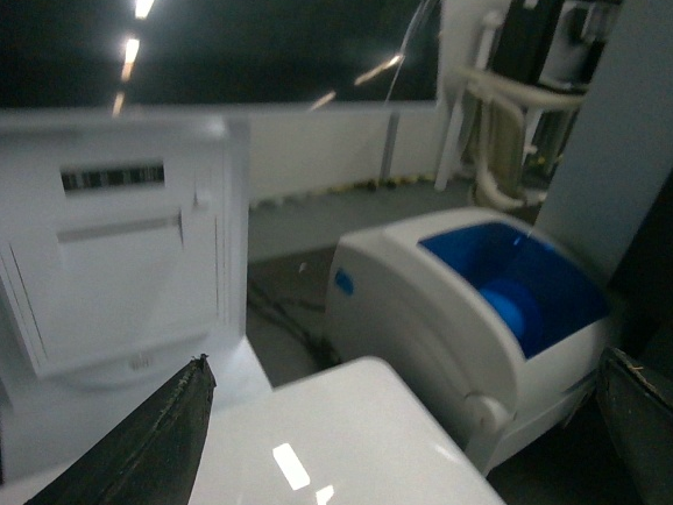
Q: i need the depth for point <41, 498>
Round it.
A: about 7 centimetres
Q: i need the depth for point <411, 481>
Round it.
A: about 32 centimetres
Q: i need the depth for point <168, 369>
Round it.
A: about 31 centimetres
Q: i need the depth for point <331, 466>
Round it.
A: about 32 centimetres
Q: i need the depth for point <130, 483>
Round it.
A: about 7 centimetres
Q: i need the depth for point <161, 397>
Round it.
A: about 9 centimetres
